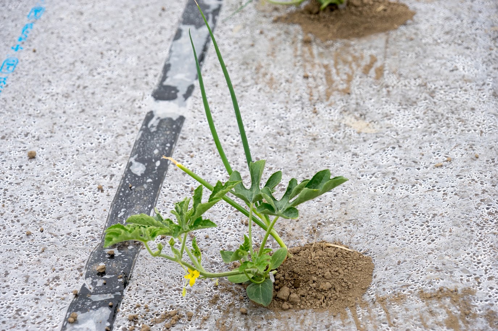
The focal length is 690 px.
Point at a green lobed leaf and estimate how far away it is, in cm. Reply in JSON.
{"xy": [132, 233], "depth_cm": 88.4}
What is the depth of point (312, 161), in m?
1.290
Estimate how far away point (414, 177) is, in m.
1.219
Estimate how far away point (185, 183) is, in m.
1.258
